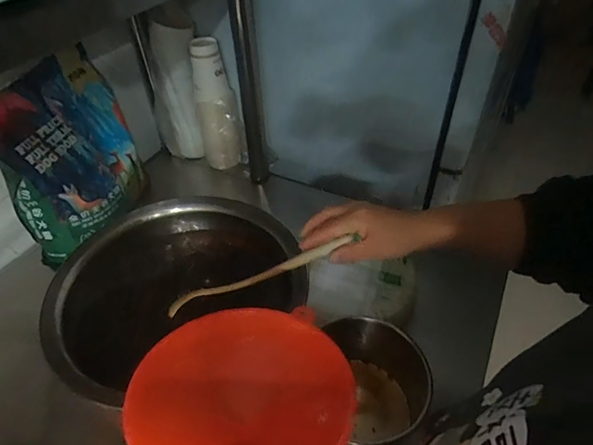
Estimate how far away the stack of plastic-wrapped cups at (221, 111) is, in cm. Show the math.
Edge pixels: (203, 36), (229, 168)
Actual size parallel to the image plane ≈ 28.2 cm
Size in pixels = √((229 - 203)² + (168 - 36)²) = 135 px
Focal length ≈ 410 px
Distance = focal length · actual size / size in pixels = 410 · 28.2 / 135 = 85.6 cm
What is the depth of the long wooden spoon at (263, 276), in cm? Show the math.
Edge pixels: (168, 310), (356, 235)
Actual size parallel to the image plane ≈ 25.0 cm
Size in pixels = √((356 - 168)² + (310 - 235)²) = 202 px
Distance = focal length · actual size / size in pixels = 410 · 25.0 / 202 = 50.7 cm
